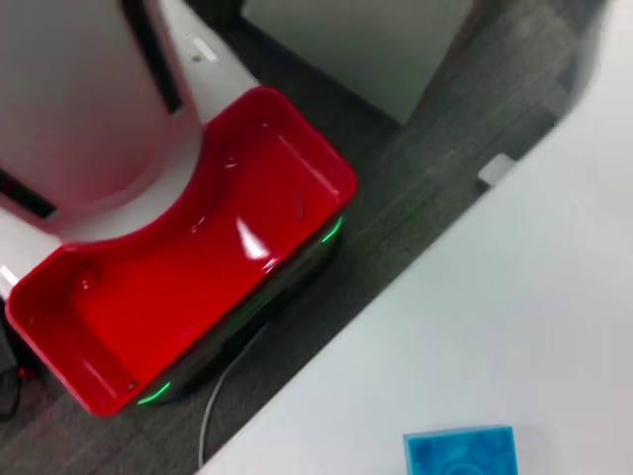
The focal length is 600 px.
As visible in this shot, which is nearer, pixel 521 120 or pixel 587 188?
pixel 587 188

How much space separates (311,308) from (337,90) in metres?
0.364

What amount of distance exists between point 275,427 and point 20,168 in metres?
0.350

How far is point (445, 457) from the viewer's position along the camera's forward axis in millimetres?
184

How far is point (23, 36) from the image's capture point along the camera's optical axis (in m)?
0.357

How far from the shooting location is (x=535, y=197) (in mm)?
212

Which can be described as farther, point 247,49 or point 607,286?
point 247,49

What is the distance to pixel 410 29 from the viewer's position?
75.6cm

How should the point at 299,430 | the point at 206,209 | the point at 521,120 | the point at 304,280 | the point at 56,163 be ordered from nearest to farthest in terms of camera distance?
1. the point at 299,430
2. the point at 56,163
3. the point at 206,209
4. the point at 304,280
5. the point at 521,120

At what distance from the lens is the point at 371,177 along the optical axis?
0.960 metres

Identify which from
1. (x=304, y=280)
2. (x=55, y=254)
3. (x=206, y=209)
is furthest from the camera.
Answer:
(x=304, y=280)

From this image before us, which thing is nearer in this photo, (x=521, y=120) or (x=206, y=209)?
(x=206, y=209)

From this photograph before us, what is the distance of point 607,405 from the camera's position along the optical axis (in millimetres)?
200

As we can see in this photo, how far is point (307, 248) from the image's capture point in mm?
683

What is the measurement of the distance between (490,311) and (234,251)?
0.511 meters

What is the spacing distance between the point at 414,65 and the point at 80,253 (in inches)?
19.43

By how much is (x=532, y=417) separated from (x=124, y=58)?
14.70 inches

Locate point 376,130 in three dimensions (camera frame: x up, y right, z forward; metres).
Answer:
(0.181, 0.088, 0.978)

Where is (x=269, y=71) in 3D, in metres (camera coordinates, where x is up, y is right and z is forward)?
(0.279, -0.088, 0.992)

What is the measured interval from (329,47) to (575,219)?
0.756 meters

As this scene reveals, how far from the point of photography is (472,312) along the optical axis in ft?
0.667

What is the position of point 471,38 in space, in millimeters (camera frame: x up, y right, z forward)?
(342, 251, 1020)

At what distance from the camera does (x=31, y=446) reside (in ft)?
2.805
